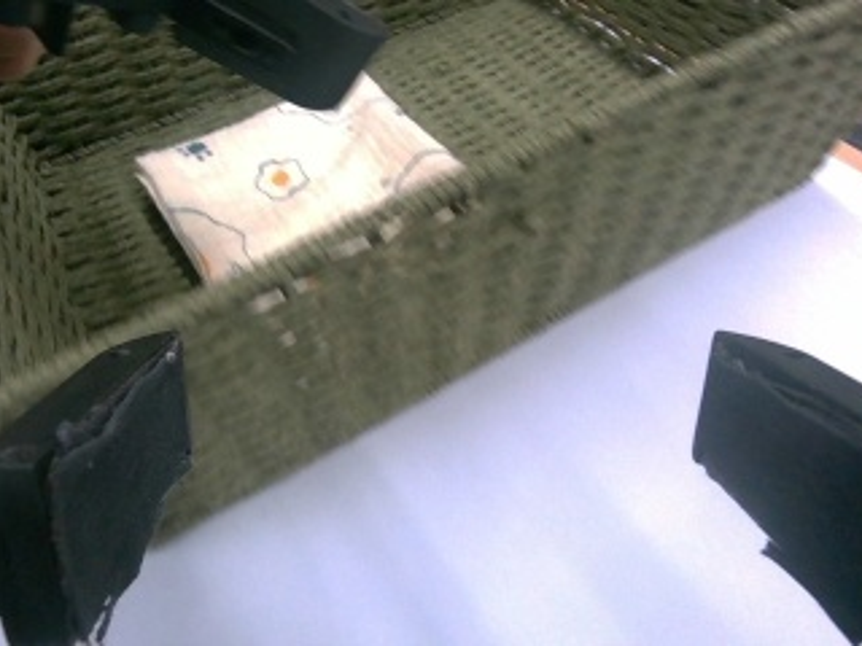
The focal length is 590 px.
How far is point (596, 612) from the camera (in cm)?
20.3
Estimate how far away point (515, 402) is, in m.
0.250
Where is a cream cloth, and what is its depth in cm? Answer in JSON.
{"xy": [273, 178], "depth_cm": 30.5}
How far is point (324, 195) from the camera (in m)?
0.300
